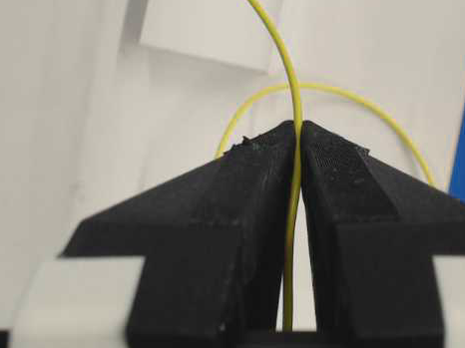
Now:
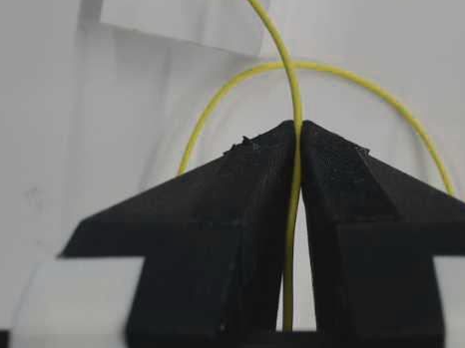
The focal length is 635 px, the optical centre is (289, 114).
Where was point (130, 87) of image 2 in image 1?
[162, 100]
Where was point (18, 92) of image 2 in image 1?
[70, 104]
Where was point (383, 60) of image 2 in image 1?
[373, 79]
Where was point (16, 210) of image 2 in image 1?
[63, 204]
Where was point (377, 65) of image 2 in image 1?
[368, 83]
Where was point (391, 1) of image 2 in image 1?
[378, 31]
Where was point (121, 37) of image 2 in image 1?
[156, 59]
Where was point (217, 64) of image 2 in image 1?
[235, 81]
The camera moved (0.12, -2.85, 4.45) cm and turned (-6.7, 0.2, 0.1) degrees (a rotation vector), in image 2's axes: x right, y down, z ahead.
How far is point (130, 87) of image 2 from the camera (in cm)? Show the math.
In image 1: (162, 100)
Lens distortion: small
Without the rotation = (162, 100) rotated by (6.7, -0.2, -0.1) degrees = (158, 25)
Parallax in y = 25 - 87 = -62 px
Pixels from centre = 25 - 114 = -89 px
Depth = (focal length * move down - pixels from centre * move ahead) / parallax = (635 * (-2.85) - (-89) * 4.45) / (-62) = (-1809.75 - (-396.05)) / (-62) = -1413.7 / (-62) = 22.8 cm
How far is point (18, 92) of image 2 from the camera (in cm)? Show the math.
In image 1: (70, 104)
Lens distortion: small
Without the rotation = (70, 104) rotated by (6.7, -0.2, -0.1) degrees = (66, 30)
Parallax in y = 30 - 92 = -62 px
Pixels from centre = 30 - 114 = -84 px
Depth = (focal length * move down - pixels from centre * move ahead) / parallax = (635 * (-2.85) - (-84) * 4.45) / (-62) = (-1809.75 - (-373.8)) / (-62) = -1435.95 / (-62) = 23.2 cm
